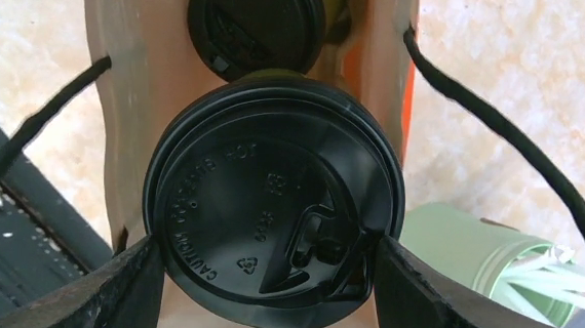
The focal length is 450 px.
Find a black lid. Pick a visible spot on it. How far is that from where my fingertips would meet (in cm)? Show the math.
Where the fingertips would meet: pixel (270, 242), depth ≈ 14.9 cm
Black lid: pixel (274, 189), depth ≈ 13.7 cm
Ahead = object depth − fingertip depth = 13.7 − 14.9 = -1.2 cm
Right of the fingertips ≈ 0.1 cm
Down from the fingertips ≈ -1.8 cm
Distance = √(ahead² + right² + down²) = √((-1.2)² + 0.1² + (-1.8)²) = 2.2 cm
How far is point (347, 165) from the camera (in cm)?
13.7
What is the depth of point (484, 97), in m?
0.525
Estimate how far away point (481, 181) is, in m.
0.546
